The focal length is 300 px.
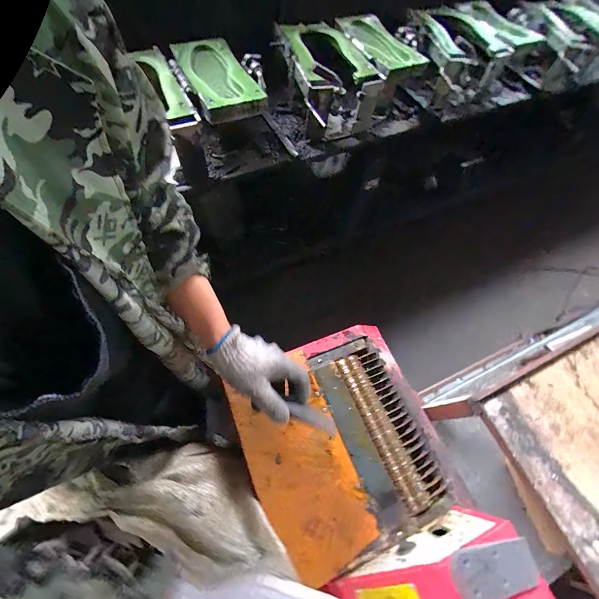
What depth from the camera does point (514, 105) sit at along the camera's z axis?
1.185 meters

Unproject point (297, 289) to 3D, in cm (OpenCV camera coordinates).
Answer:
(-1.0, -5.9, 176.5)

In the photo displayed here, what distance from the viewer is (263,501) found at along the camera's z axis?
543 mm

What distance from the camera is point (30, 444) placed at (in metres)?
0.239

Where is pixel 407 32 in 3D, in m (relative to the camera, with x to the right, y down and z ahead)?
(0.366, -0.905, 1.018)

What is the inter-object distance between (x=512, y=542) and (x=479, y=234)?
1.787m

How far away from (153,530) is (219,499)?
116mm

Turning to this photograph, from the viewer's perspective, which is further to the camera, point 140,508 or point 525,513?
point 525,513

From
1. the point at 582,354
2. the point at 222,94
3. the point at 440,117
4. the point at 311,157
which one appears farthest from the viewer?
the point at 440,117

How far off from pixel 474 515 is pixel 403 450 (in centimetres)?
14.3

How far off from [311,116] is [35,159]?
3.334ft

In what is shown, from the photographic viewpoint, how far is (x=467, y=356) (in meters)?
1.729

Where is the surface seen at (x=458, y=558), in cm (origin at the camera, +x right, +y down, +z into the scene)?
(21.8, 35.6, 41.2)

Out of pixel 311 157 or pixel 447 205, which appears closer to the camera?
pixel 311 157

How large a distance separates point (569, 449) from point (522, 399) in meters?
0.112

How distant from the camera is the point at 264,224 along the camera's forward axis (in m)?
1.622

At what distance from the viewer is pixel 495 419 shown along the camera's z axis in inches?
24.03

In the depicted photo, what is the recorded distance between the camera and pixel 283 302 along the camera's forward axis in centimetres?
182.4

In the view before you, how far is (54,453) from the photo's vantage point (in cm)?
27.8

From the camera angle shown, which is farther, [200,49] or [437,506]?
[200,49]

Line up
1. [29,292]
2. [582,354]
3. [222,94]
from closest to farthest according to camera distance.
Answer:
1. [29,292]
2. [582,354]
3. [222,94]

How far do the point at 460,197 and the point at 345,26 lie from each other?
99.7 cm

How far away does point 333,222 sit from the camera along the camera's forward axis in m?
1.462
